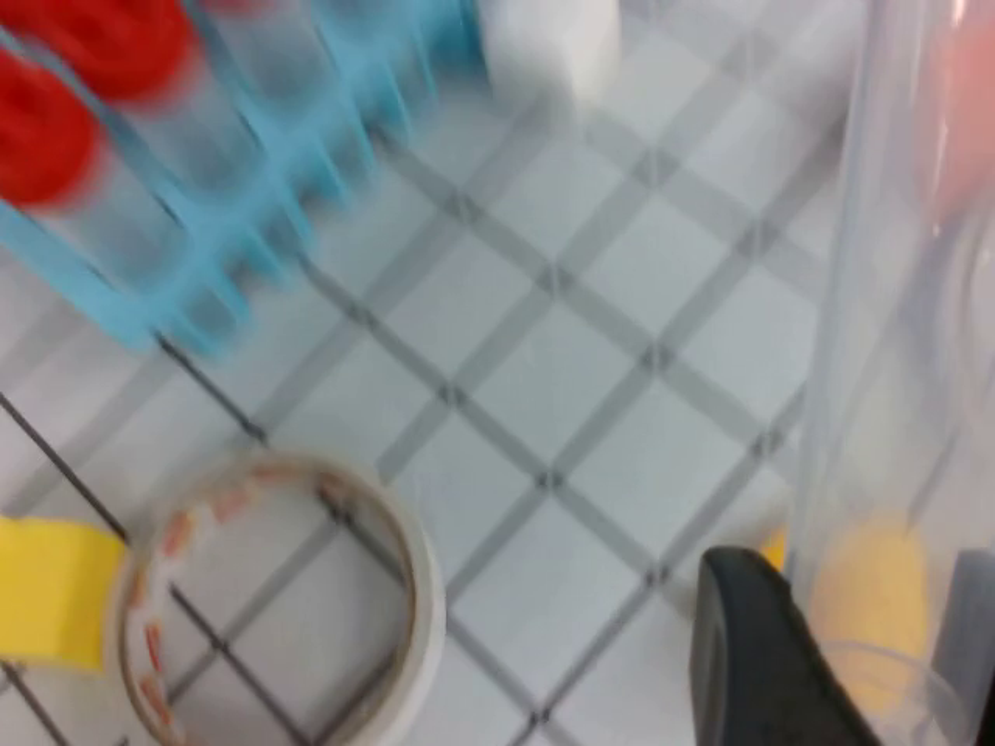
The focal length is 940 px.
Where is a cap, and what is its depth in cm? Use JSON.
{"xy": [50, 132], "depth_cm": 20.8}
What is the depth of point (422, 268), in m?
0.306
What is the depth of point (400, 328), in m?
0.299
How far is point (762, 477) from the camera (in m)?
0.267
